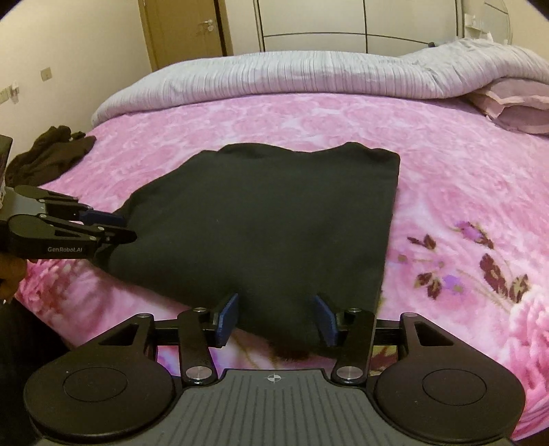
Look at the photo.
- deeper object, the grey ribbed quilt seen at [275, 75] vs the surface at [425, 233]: the grey ribbed quilt seen at [275, 75]
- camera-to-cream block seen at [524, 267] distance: cream block not visible
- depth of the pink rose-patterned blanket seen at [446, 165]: 31.3 cm
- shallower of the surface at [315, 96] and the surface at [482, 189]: the surface at [482, 189]
